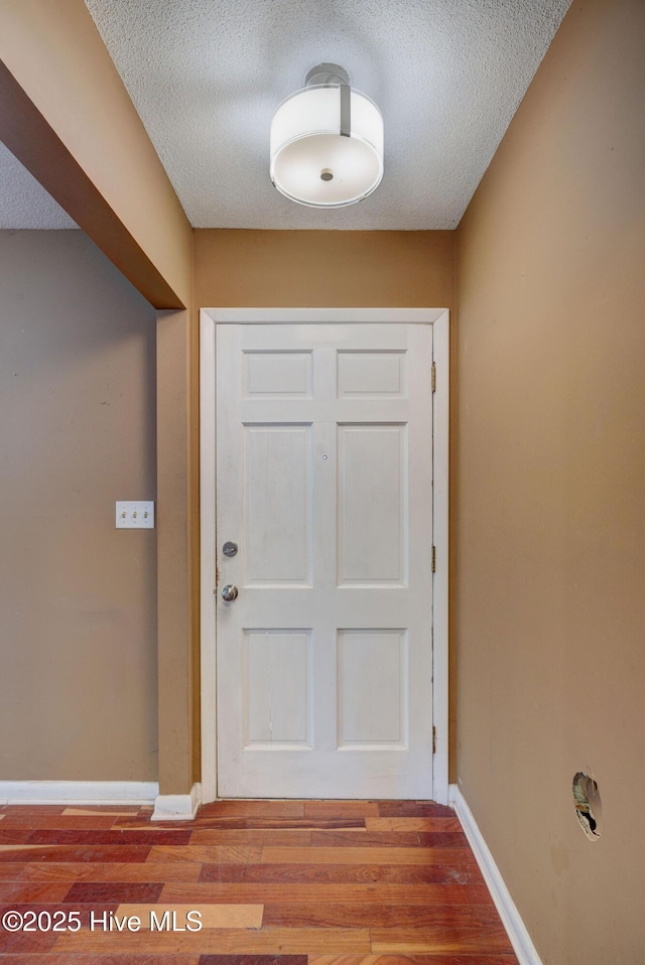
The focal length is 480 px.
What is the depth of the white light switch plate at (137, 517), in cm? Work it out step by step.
Endpoints: (114, 515), (154, 515)
True span ≈ 15.7 cm
Apparent span = 154 − 114 = 40 px
Distance = focal length × true span ÷ apparent span = 480 × 15.7 ÷ 40 = 188.4 cm
